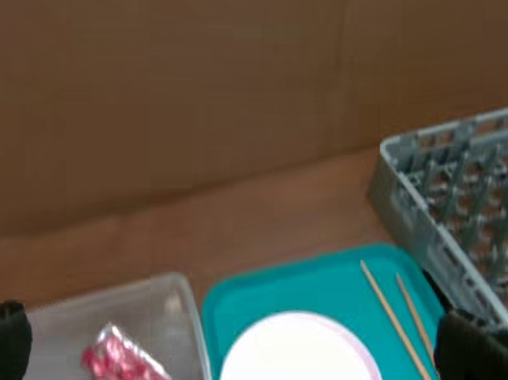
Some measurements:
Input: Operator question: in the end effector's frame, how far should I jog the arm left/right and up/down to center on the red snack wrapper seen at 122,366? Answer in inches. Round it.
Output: left 5 in and down 13 in
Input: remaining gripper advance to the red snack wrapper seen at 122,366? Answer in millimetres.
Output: ~257 mm
